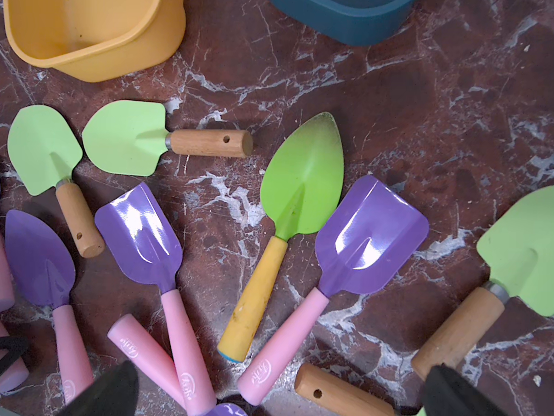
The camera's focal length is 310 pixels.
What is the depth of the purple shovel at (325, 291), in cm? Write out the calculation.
Actual span ≈ 19.8 cm
Edges: (244, 397), (399, 197)
Span in pixels = √((399 − 244)² + (397 − 197)²) = 253 px
Depth = focal length × actual span ÷ span in pixels = 310 × 19.8 ÷ 253 = 24.3 cm
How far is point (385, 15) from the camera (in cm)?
22.6
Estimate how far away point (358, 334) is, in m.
0.272
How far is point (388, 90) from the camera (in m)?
0.282
